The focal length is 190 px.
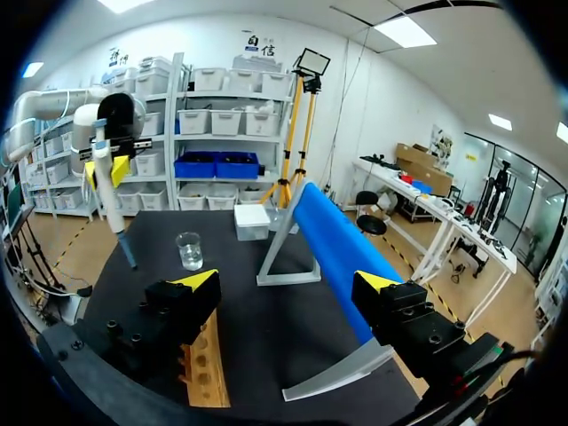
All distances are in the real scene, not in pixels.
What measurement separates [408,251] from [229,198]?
86.32 inches

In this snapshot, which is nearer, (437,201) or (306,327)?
(306,327)

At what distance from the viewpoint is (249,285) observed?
423 millimetres

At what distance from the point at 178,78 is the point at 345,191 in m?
2.731

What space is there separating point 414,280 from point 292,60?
111.81 inches

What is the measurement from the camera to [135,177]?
147.9 cm

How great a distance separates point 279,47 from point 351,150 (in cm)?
179.8

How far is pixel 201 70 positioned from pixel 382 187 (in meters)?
3.097

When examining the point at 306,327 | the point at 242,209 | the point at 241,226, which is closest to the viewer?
the point at 306,327

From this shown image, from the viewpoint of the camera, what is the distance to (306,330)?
1.074 feet

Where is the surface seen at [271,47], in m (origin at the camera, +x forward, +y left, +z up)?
(1.670, 0.204, 1.952)

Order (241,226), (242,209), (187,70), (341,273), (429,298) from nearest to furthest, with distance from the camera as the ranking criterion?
1. (341,273)
2. (241,226)
3. (242,209)
4. (429,298)
5. (187,70)

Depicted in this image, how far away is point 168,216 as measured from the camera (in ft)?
2.059

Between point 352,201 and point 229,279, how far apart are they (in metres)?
2.809

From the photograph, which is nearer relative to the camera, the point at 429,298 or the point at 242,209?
the point at 242,209

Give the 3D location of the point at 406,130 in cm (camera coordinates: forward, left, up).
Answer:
(269.1, -213.6, 137.3)

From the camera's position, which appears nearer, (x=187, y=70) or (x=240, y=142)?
(x=187, y=70)

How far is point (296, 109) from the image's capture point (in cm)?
152.9

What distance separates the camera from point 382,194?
2.580 meters

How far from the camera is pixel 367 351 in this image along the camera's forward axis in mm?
112

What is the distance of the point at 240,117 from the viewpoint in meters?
1.631

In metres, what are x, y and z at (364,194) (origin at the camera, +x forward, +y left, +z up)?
(1.723, -0.747, 0.119)

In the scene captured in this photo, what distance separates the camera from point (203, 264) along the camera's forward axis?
1.493ft
